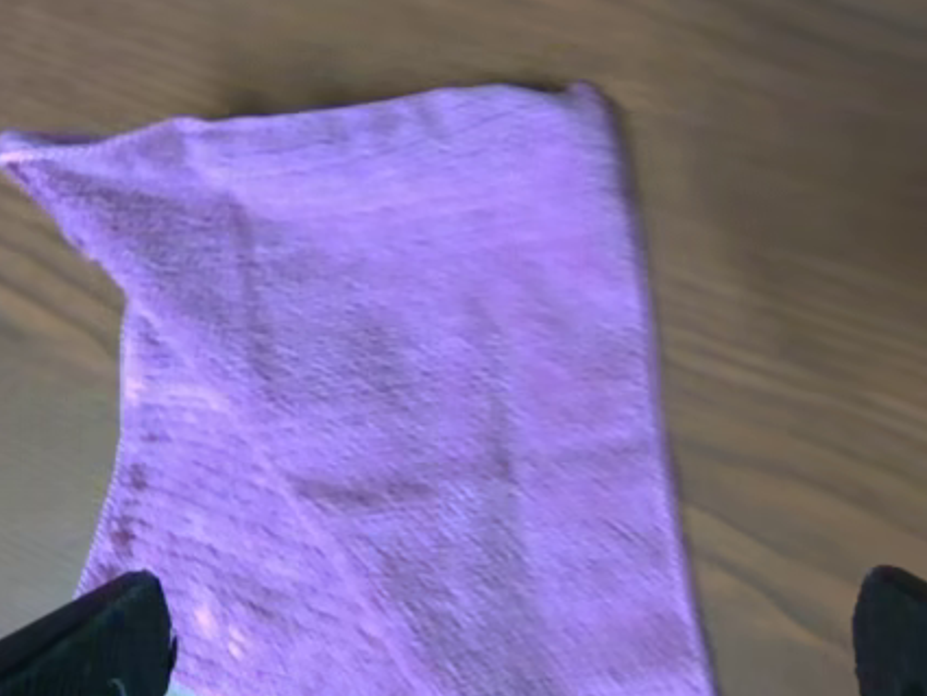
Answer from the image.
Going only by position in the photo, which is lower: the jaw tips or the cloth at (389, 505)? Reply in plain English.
In the photo, the jaw tips appear lower than the cloth at (389, 505).
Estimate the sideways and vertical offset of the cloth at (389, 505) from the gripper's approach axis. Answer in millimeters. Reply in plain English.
The alignment correction needed for the cloth at (389, 505) in the end effector's frame is 44 millimetres left and 90 millimetres down.
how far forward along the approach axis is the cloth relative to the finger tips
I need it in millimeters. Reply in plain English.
Along the tool axis, the cloth sits beyond the tool tip by 152 millimetres.
